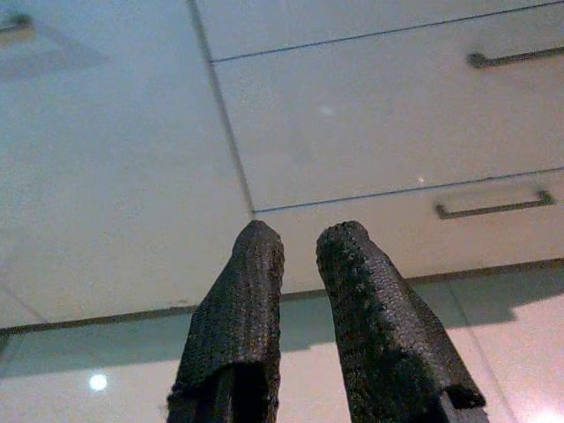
[request] Point [366, 263] is how far from the camera in millimeters? No need to be exact.
[reply] 75 millimetres
[request] Need depth of point [312, 186] from the camera. Report lengths in millimeters. No need to be exact.
[reply] 531 millimetres
[request] Is point [261, 234] more in the foreground than point [375, 210]?
[reply] yep
[request] which of point [535, 315] and point [251, 283] does the camera see from farther away
[reply] point [535, 315]
[request] what is distance of point [325, 260] to the camera
Report lengths in millimeters. No need to be exact.
[reply] 96 millimetres
[request] how far apart point [325, 260] and point [375, 210]
Report lengths in millimeters. No need to be exact.
[reply] 495 millimetres
